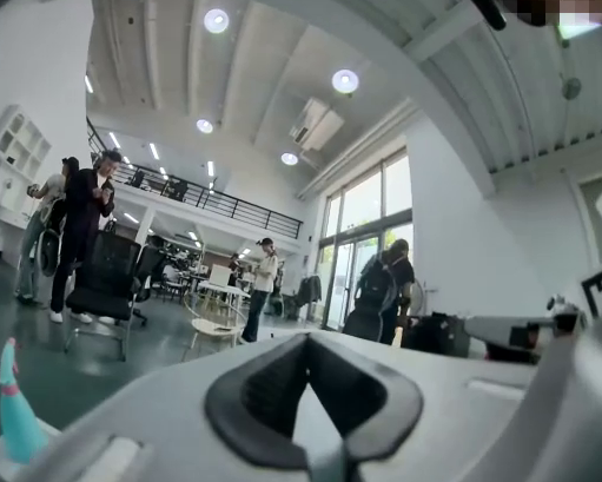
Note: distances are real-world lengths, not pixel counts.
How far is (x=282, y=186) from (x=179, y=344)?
18.972 ft

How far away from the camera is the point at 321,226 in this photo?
224.76 inches

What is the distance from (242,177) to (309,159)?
7.665ft

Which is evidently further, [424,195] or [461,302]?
[424,195]

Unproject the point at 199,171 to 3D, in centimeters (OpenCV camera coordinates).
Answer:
(-351.6, -243.9, 548.2)

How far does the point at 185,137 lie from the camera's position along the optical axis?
16.133 feet

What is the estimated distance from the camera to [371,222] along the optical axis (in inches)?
153.60

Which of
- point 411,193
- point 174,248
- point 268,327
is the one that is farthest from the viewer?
point 174,248

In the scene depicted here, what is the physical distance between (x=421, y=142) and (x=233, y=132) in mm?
5784

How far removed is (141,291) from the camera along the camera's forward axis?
164.2cm

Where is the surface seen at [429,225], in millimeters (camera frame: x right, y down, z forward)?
(1993, -245, 2417)

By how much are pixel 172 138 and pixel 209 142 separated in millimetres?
1268

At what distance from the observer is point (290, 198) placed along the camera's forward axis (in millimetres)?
6459

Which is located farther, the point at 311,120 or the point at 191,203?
the point at 191,203

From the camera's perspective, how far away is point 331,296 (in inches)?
176.34

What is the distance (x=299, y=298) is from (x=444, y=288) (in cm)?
332.3

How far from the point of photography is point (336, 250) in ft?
15.788

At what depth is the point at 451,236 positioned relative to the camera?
2.062m

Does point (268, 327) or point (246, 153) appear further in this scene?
point (246, 153)

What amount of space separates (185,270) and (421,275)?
5581mm

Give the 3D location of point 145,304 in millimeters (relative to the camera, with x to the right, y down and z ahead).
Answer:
(-2676, 1086, 2373)

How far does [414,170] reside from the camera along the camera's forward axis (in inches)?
113.84

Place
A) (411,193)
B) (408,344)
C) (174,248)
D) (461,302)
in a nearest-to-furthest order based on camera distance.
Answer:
(408,344)
(461,302)
(411,193)
(174,248)
